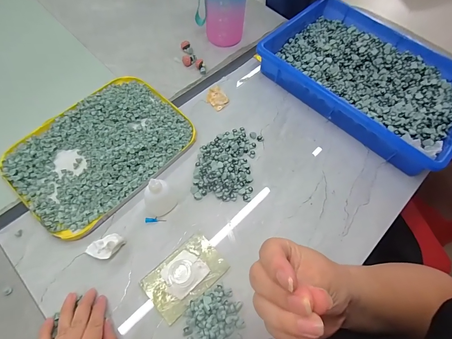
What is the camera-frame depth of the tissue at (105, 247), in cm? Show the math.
Edge pixels: (93, 257), (118, 234)
Actual size across the line of sight: about 4.7 cm
Size in the image = sqrt((118 - 93)^2 + (257 - 234)^2) = 34 px
Focal length: about 270 px
Depth = focal length * actual size / size in the image = 270 * 4.7 / 34 = 37.3 cm
